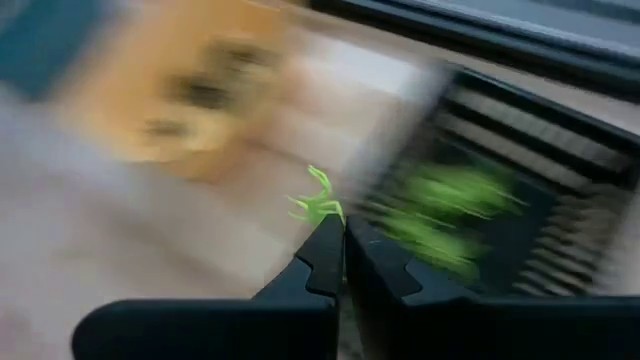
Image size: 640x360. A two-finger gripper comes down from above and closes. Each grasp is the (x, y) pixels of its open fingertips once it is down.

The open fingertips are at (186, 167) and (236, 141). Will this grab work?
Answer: No

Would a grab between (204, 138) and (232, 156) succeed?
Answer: Yes

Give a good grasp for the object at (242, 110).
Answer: [[207, 129], [237, 150]]

